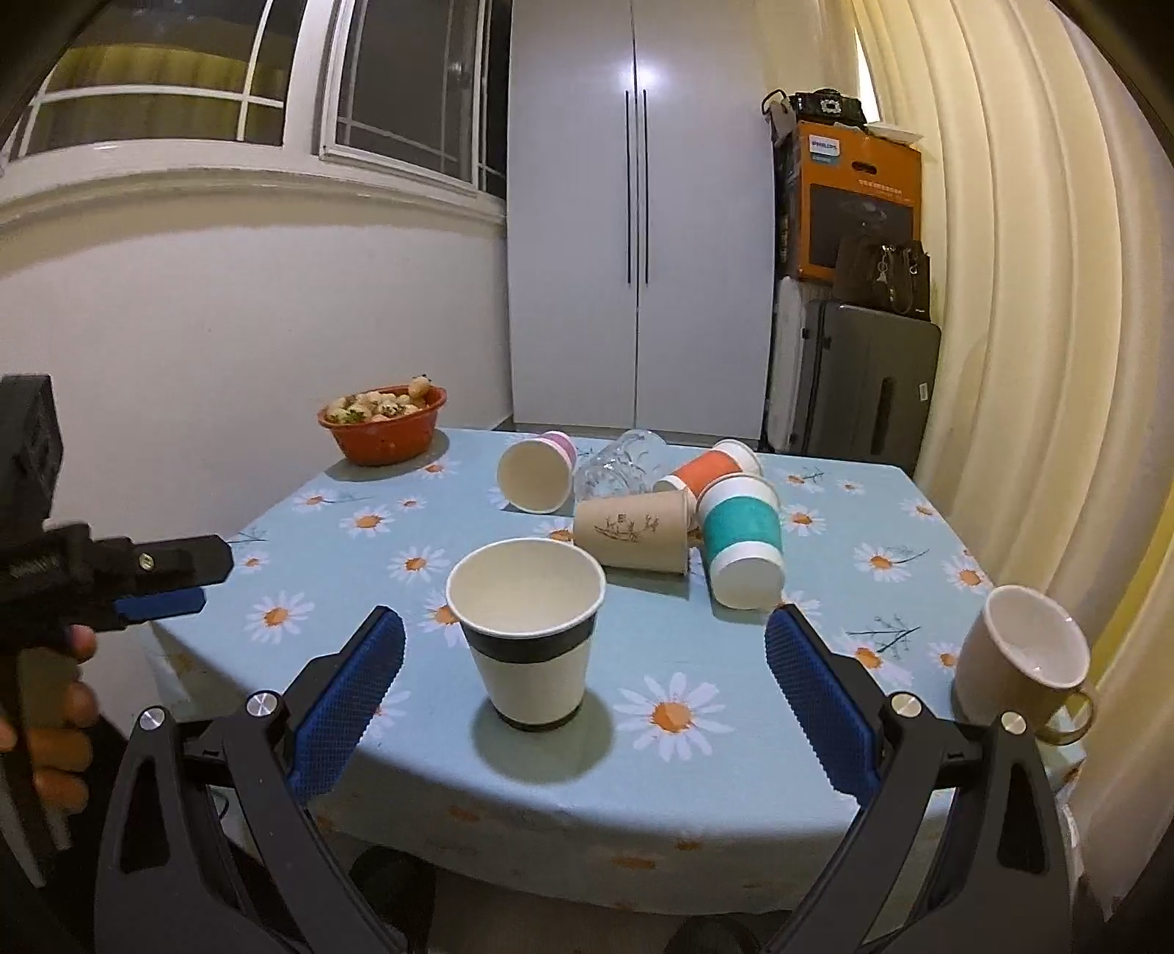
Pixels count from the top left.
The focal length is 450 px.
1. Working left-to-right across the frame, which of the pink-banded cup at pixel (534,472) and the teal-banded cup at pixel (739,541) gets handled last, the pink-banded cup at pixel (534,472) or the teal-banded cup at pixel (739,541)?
the teal-banded cup
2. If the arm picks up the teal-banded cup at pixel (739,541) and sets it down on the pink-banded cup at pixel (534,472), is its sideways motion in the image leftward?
yes
